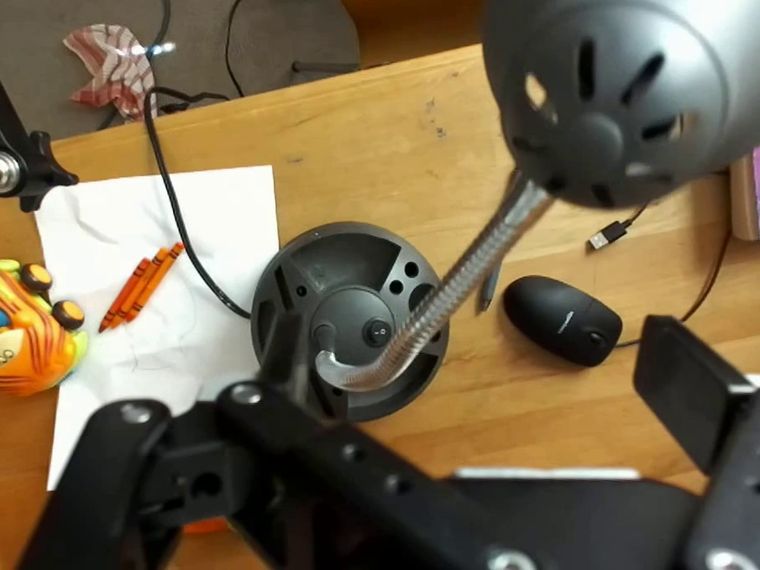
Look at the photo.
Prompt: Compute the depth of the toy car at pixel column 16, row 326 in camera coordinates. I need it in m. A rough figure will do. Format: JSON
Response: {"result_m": 0.51}

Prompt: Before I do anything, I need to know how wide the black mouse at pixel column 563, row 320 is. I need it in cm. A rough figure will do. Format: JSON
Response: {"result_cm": 6}

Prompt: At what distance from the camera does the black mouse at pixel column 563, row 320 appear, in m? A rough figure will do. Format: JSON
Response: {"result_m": 0.53}

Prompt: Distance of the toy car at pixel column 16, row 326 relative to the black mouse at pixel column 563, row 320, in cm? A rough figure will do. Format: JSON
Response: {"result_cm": 46}

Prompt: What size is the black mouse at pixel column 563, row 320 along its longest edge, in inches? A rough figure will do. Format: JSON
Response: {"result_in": 4}

